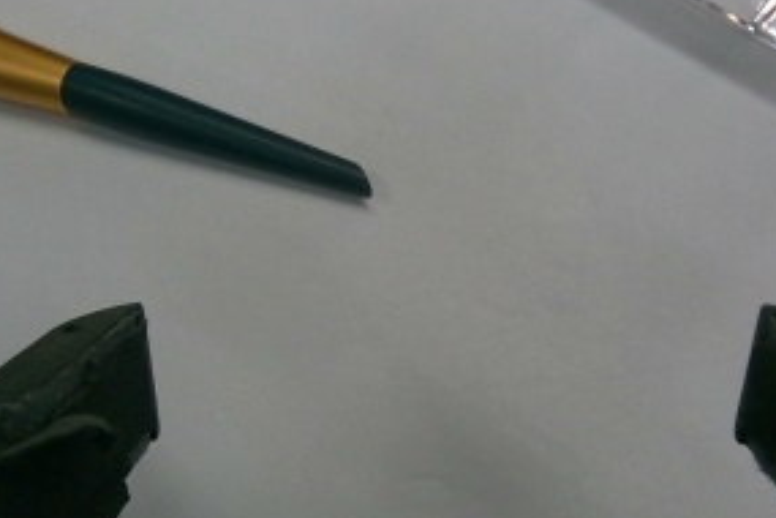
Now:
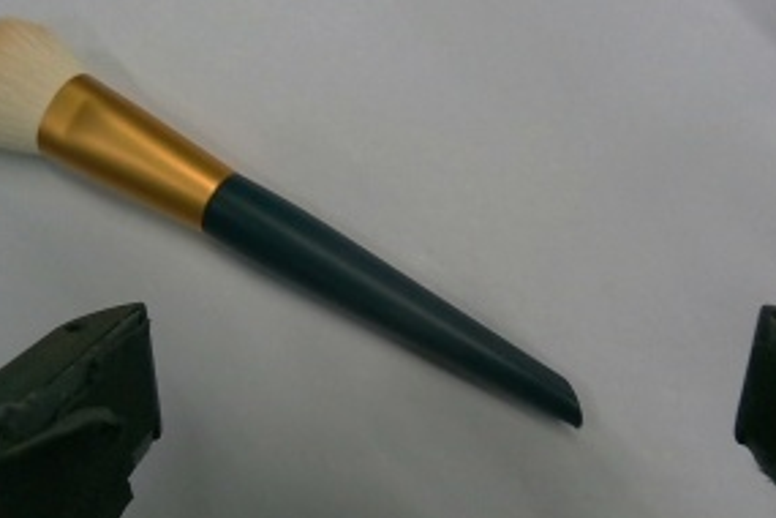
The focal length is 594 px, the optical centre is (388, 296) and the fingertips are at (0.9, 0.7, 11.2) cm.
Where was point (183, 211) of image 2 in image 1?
[45, 94]
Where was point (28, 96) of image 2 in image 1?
out of view
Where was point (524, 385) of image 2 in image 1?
[325, 174]
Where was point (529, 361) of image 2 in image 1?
[328, 155]
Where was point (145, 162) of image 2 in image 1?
[11, 64]
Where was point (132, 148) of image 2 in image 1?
[0, 56]
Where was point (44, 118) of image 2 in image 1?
out of view
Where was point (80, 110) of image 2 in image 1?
out of view
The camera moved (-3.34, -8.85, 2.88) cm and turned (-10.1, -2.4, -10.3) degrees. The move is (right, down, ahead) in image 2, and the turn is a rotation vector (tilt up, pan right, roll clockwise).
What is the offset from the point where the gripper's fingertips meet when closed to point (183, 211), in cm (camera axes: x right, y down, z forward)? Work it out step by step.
In image 1: (45, 94)
Lens distortion: small
With the camera's turn undone = (45, 94) rotated by (10.1, 2.4, 10.3) degrees = (102, -87)
Shift in y = -87 - 211 = -298 px
Pixels from centre = -87 - 296 = -383 px
Depth = (focal length * move down - pixels from centre * move ahead) / shift = (594 * (-8.85) - (-383) * 2.88) / (-298) = (-5256.9 - (-1103.04)) / (-298) = -4153.86 / (-298) = 13.9 cm
Right of the camera = (x - centre x) * depth / focal length = (183 - 388) * 13.9 / 594 = -4.8 cm
Down from the camera = (y - centre y) * depth / focal length = (211 - 296) * 13.9 / 594 = -2.0 cm
Offset = (right, down, depth) - fingertips = (-4.8, -2.0, 13.9) - (0.9, 0.7, 11.2) = (-5.7, -2.7, 2.7) cm
Between the fingers? no
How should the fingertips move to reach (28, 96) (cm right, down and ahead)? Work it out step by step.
In image 1: out of view, so can't triangulate
Estimated depth ≈ 13.7 cm
Right of the camera = (x - centre x) * depth / focal length = (28 - 388) * 13.7 / 594 = -8.3 cm
Down from the camera = (y - centre y) * depth / focal length = (96 - 296) * 13.7 / 594 = -4.6 cm
Offset = (right, down, depth) - fingertips = (-8.3, -4.6, 13.7) - (0.9, 0.7, 11.2) = (-9.2, -5.3, 2.5) cm
Between the fingers? no
